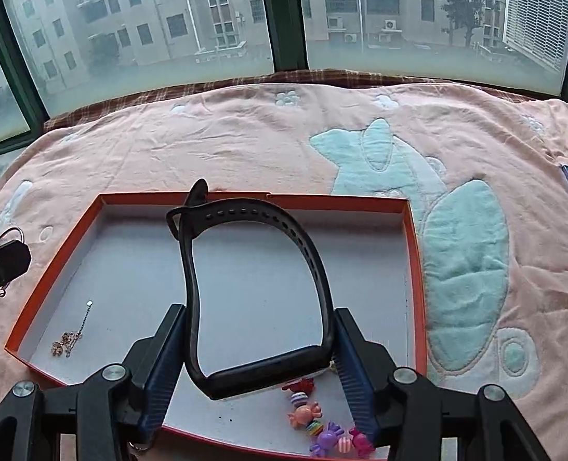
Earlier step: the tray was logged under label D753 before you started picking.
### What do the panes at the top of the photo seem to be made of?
Glass

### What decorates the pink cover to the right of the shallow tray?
It has a pale blue-green, animal-like shape with rounded patches stitched onto it.

### How far does pixel (287,375) lie from the point of view of this shot in m? A rough figure will do. Leave out the unit.
0.09

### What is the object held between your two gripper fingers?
A black wristband

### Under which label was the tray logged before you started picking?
D753

